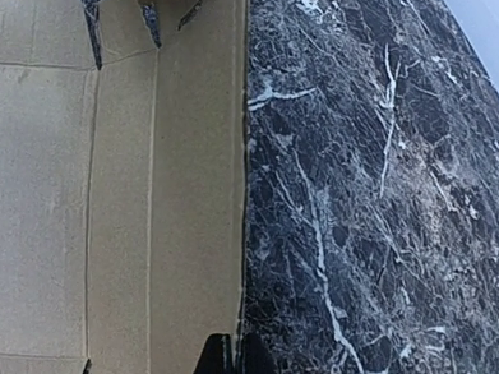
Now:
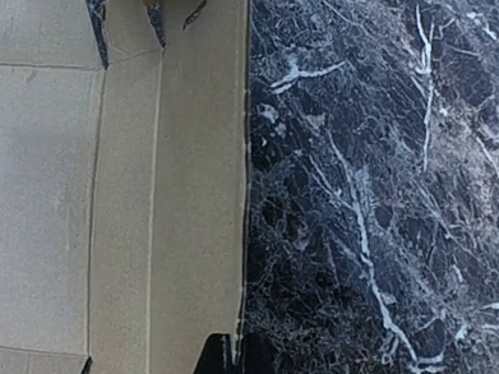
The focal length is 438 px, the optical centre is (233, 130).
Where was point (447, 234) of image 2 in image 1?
[397, 258]
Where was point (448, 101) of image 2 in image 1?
[407, 135]
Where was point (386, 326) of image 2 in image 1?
[336, 338]
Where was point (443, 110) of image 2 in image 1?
[402, 143]
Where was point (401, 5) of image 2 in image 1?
[372, 42]
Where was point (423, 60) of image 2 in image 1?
[387, 95]
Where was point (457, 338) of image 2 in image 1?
[402, 356]
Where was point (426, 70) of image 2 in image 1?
[389, 105]
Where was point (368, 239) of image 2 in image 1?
[324, 255]
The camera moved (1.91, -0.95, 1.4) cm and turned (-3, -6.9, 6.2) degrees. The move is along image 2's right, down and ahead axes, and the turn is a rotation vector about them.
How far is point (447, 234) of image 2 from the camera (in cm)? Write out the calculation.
In image 1: (397, 258)
Lens distortion: too large to triangulate
Depth: about 30.3 cm
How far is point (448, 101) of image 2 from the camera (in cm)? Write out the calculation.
In image 1: (407, 135)
Lens distortion: too large to triangulate
Depth: about 35.3 cm
